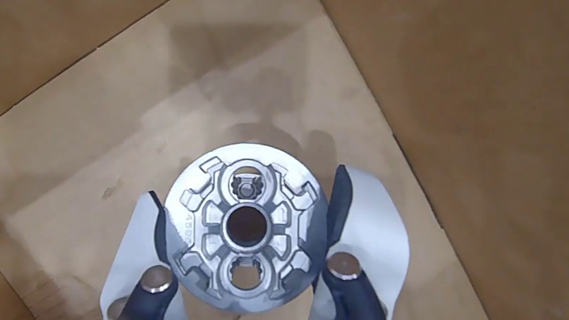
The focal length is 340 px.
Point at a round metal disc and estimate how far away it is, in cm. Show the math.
Position in the image: (280, 228)
Opposite edges: (246, 143), (246, 312)
Size in pixels = 312 - 143 = 169 px
Actual size: about 5.5 cm
Depth = focal length * actual size / size in pixels = 340 * 5.5 / 169 = 11.1 cm
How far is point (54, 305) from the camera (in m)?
0.18
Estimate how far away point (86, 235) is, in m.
0.18
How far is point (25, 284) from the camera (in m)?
0.18
